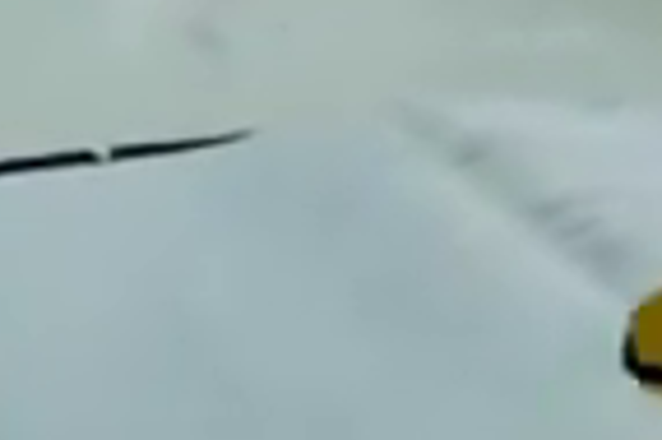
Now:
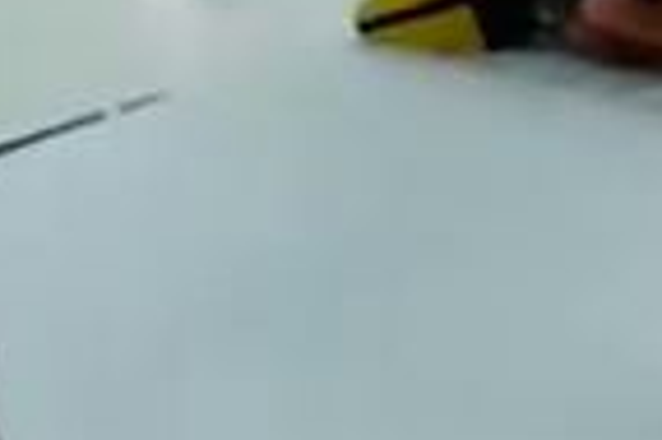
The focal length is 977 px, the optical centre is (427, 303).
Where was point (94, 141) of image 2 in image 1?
[85, 183]
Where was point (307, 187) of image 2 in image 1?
[280, 272]
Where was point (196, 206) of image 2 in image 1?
[175, 269]
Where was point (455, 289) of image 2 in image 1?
[406, 403]
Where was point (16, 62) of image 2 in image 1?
[9, 69]
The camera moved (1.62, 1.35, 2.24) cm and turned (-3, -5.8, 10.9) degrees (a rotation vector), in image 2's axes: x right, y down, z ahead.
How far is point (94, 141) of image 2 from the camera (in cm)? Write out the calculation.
Match in image 1: (85, 183)
Lens distortion: too large to triangulate
Estimated depth ≈ 31.4 cm
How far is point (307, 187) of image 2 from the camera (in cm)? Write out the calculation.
Match in image 1: (280, 272)
Lens distortion: small
Corrected for the turn = (280, 272) rotated by (3, 5.8, -10.9) degrees = (371, 240)
Shift in x = 371 − 307 = 64 px
Pixels from centre = 371 − 427 = -56 px
Depth = (focal length × move right − pixels from centre × move ahead) / shift = (977 × 1.62 − (-56) × 2.24) / 64 = (1582.74 − (-125.44)) / 64 = 1708.18 / 64 = 26.7 cm
